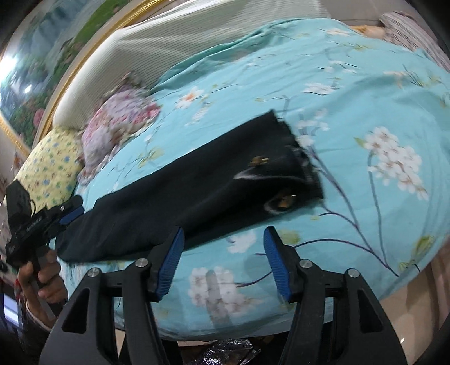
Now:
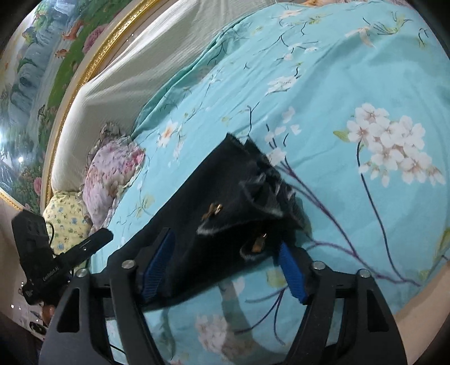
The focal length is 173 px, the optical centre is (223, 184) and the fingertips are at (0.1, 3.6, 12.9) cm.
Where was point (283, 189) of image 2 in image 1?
[309, 165]
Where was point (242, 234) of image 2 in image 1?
[273, 190]
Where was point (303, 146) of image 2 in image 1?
[328, 140]
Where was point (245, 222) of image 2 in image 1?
[285, 177]
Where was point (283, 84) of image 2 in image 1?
[320, 89]
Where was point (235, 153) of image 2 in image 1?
[273, 128]
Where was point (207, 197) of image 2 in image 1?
[236, 158]
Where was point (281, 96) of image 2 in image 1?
[317, 98]
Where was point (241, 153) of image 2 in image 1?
[279, 129]
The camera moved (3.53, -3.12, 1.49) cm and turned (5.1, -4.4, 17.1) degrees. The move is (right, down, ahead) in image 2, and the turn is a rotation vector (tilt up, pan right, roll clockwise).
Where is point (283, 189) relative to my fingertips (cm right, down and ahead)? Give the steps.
In image 1: (309, 165)
Lens distortion: too large to triangulate
Estimated depth: about 11.0 cm
Right of the camera: about 4.0 cm
Down from the camera: about 0.3 cm
From the fingertips = (right, down, depth) - fingertips = (4.0, 0.3, 11.0) - (0.1, 3.6, 12.9) = (3.9, -3.3, -1.9) cm
Is that point where the fingertips would close? no
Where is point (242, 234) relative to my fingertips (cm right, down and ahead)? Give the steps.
In image 1: (273, 190)
Lens distortion: small
Corrected for the turn = (273, 190) rotated by (-5.1, 4.4, -17.1) degrees = (290, 188)
Parallax in x = 290 - 242 = 48 px
Pixels from centre = 290 - 223 = 67 px
Depth = (focal length * move right - pixels from centre * move ahead) / parallax = (173 * 3.53 - 67 * 1.49) / 48 = (610.69 - 99.83) / 48 = 510.86 / 48 = 10.6 cm
Right of the camera = (x - centre x) * depth / focal length = (242 - 223) * 10.6 / 173 = 1.2 cm
Down from the camera = (y - centre y) * depth / focal length = (234 - 184) * 10.6 / 173 = 3.1 cm
From the fingertips = (right, down, depth) - fingertips = (1.2, 3.1, 10.6) - (0.1, 3.6, 12.9) = (1.1, -0.5, -2.3) cm
Is that point where the fingertips would close? maybe
